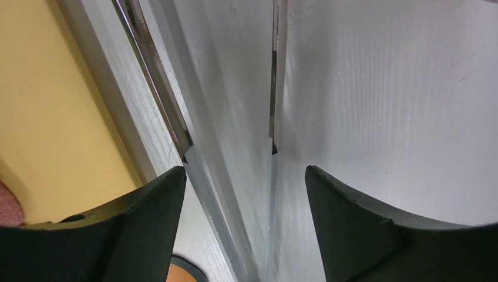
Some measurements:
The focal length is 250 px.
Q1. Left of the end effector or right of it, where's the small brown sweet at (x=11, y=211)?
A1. left

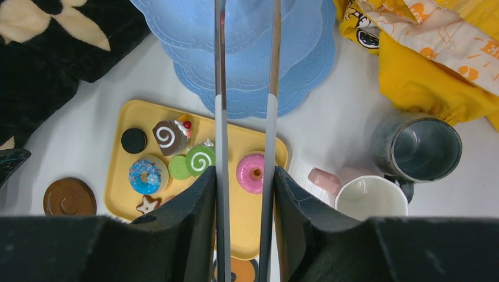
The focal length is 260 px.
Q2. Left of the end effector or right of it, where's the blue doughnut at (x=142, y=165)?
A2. left

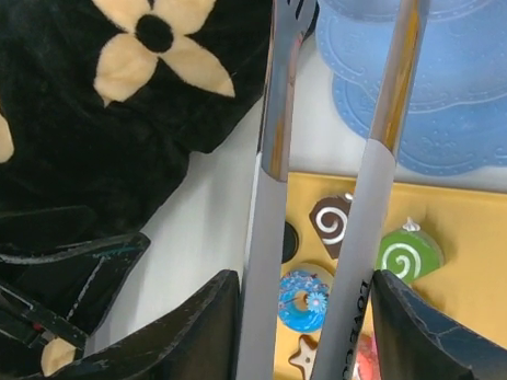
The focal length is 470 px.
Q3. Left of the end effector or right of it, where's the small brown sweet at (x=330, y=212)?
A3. right

